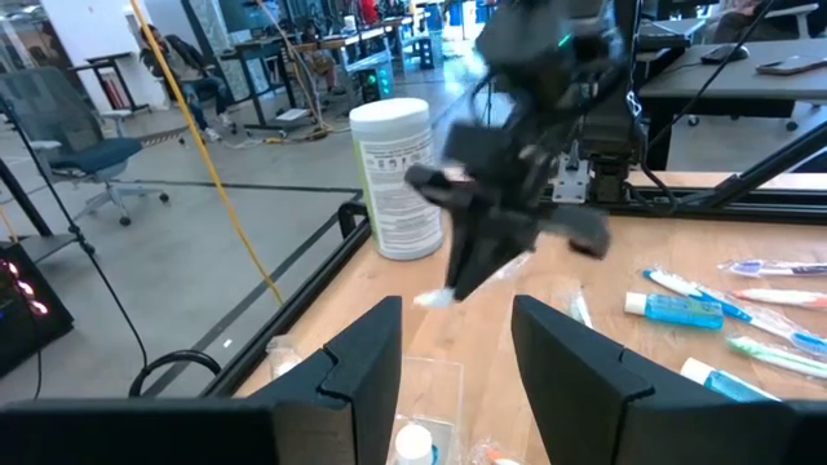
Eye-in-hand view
If you read the photo like a line of Hebrew text, does the toothbrush at (768,354) come after or before the middle?
Options: after | before
before
If both were the same real size, which would look smaller in the photo: the white cap at (415,441) or the toothbrush at (768,354)?
Options: the white cap | the toothbrush
the toothbrush
Trimming a strip off just one side edge, which side, left or right, would you crop to cut out the white cap at (415,441) but keep the toothbrush at (768,354)?
Options: left | right
left
Would the toothbrush at (768,354) need a longer hook than the white cap at (415,441) to pull it in to the camera?
Options: yes | no
yes
